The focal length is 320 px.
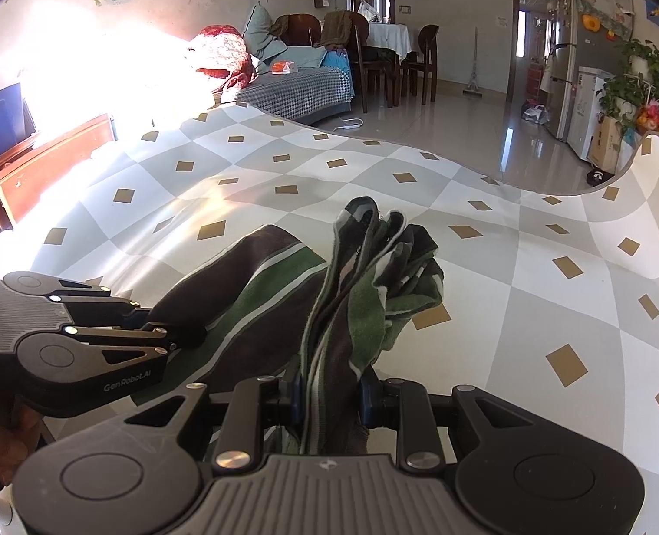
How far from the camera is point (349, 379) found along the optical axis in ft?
0.345

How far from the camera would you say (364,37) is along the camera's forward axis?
6.359 ft

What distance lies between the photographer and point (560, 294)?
35.0 cm

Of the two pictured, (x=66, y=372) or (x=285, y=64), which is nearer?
(x=66, y=372)

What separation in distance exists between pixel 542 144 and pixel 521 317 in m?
2.600

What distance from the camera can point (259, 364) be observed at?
21.4 cm

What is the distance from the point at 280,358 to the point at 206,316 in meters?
0.063

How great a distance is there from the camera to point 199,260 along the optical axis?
1.425ft

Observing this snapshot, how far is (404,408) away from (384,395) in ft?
0.060

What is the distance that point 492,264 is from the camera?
1.320ft

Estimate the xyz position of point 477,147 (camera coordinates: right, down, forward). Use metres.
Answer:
(0.968, -0.800, 1.868)

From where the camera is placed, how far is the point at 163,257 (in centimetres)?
44.0

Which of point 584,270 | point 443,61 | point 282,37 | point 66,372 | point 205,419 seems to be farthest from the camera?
point 443,61

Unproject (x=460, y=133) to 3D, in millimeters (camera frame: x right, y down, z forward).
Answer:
(948, -990, 2083)

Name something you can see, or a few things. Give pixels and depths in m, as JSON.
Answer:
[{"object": "striped garment", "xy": [359, 300], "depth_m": 0.117}]

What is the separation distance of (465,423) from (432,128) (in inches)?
95.57

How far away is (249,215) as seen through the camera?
1.708 ft

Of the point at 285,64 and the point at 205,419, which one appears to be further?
the point at 285,64
